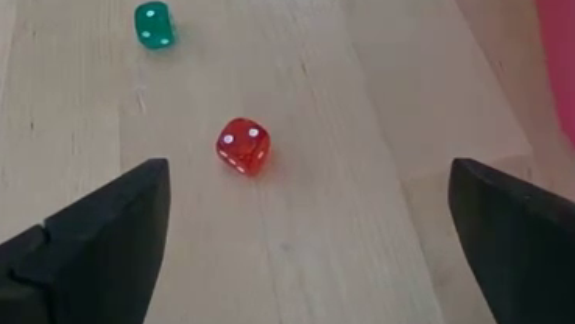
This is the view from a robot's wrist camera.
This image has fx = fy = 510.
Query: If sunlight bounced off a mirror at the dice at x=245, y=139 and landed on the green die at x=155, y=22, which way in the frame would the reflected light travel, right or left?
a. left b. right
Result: a.
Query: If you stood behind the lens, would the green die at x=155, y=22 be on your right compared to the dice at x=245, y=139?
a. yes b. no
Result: b.
